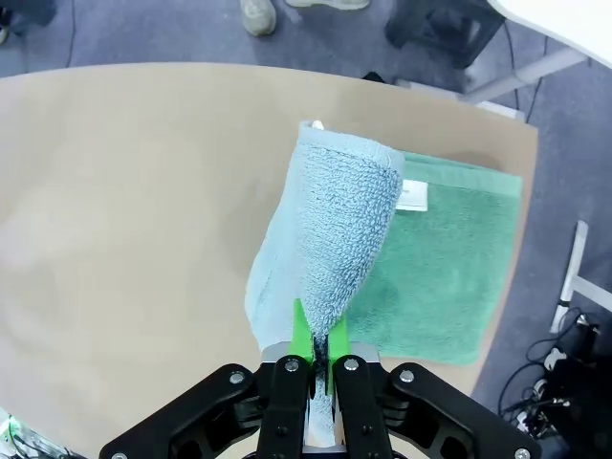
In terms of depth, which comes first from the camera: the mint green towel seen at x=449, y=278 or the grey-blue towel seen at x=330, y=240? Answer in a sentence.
Of the two, the mint green towel seen at x=449, y=278 and the grey-blue towel seen at x=330, y=240, the one nearest the camera is the grey-blue towel.

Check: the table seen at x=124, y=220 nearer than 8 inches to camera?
nope

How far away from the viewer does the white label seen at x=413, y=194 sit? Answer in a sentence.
Seen from the camera, the white label seen at x=413, y=194 lies at a depth of 12.0 inches.

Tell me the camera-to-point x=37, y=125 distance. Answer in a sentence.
The depth of point x=37, y=125 is 12.7 inches.

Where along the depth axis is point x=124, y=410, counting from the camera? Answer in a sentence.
The distance between the lens and point x=124, y=410 is 15.2 inches.

